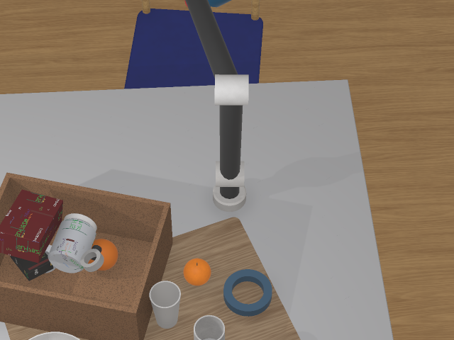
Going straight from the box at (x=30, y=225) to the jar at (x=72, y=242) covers 11 cm.
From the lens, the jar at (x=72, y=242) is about 243 cm away.
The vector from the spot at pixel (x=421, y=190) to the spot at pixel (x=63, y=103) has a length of 150 cm.
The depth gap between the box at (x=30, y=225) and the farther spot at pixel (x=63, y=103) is 50 cm.
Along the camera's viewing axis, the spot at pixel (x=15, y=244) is 235 cm out.
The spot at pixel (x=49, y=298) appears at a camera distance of 232 cm.
